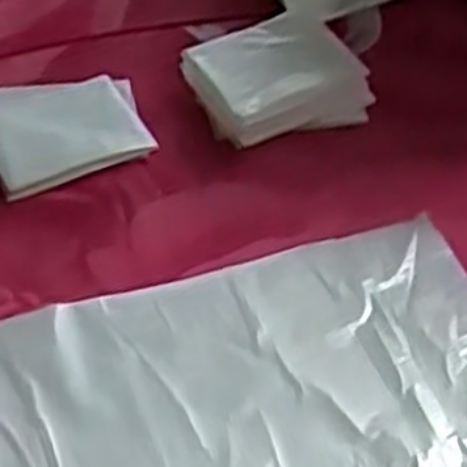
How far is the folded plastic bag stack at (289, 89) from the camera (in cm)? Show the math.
Edges: (198, 102), (360, 60)
Physical size ≈ 9.4 cm
Size in the image = √((360 − 198)² + (102 − 60)²) = 167 px
Focal length ≈ 980 px
Distance = focal length × physical size / size in the image = 980 × 9.4 / 167 = 55.2 cm
